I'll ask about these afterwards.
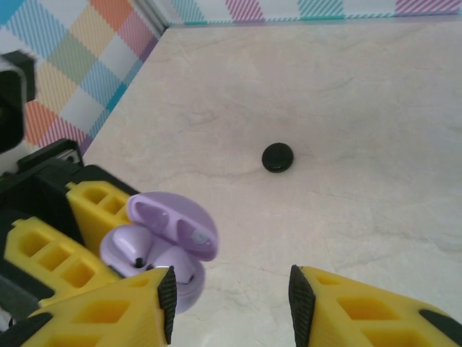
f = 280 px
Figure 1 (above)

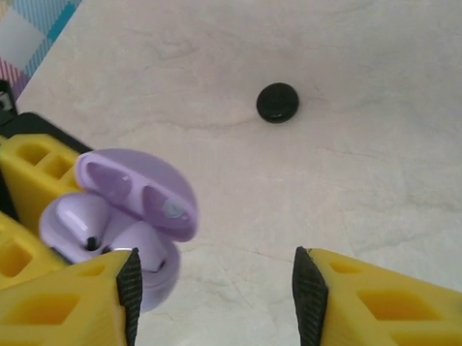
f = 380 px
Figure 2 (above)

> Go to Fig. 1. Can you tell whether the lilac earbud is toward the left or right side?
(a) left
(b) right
(a) left
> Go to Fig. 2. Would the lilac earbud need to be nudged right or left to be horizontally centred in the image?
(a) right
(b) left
(a) right
